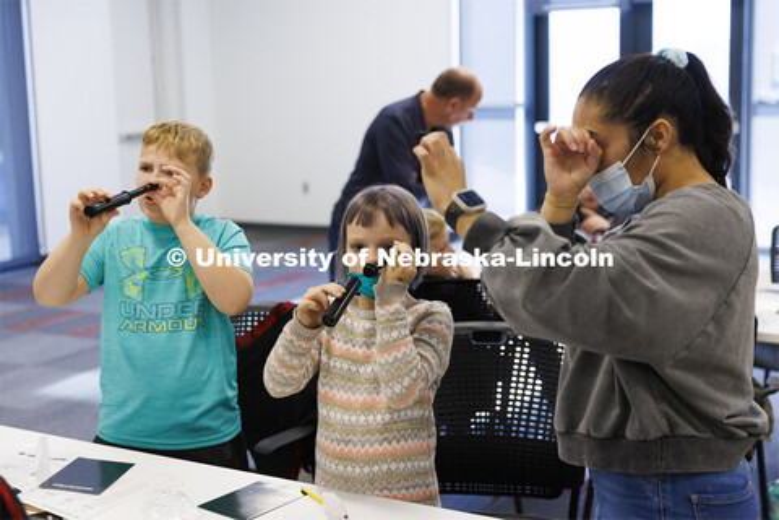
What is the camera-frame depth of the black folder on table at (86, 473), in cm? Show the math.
Edges: (39, 486), (133, 463)
Real size parallel to the image plane ≈ 17.1 cm
Size in the image = √((133 - 39)² + (486 - 463)²) = 97 px
Focal length ≈ 870 px
Distance from the camera = focal length · real size / size in the image = 870 · 17.1 / 97 = 153.4 cm
